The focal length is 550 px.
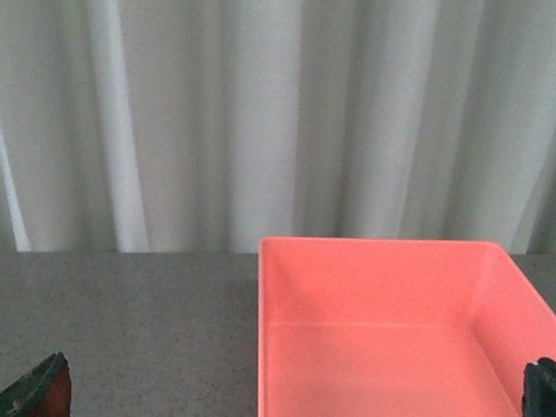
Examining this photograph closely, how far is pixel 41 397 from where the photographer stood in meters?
0.082

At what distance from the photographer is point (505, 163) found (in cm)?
70.8

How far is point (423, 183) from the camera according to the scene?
0.719 m

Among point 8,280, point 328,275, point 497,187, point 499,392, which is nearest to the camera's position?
point 499,392

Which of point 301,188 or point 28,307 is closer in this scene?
point 28,307

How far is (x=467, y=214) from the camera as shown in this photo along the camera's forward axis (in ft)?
2.505

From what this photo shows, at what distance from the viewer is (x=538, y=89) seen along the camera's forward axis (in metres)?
0.656

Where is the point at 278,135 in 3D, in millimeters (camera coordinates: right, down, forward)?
(-1, -88, 675)

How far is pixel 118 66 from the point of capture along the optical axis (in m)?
0.617

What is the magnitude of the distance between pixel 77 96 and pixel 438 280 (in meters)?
0.479

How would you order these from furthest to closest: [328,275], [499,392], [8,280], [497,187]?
[497,187]
[8,280]
[328,275]
[499,392]

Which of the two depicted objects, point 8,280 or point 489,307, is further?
point 8,280

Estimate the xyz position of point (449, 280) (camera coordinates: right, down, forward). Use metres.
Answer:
(0.180, 0.077, 0.584)

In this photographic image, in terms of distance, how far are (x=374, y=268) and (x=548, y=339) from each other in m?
0.176

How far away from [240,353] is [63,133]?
36.4cm

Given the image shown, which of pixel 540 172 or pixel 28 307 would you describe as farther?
pixel 540 172

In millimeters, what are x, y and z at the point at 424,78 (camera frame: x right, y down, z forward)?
(163, -144, 636)

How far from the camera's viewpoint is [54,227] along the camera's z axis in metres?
0.727

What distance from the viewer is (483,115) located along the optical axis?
0.703 m

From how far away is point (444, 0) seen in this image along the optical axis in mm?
610

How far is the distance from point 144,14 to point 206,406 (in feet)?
1.367

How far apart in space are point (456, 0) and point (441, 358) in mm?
386

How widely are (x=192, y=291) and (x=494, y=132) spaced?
1.382 ft
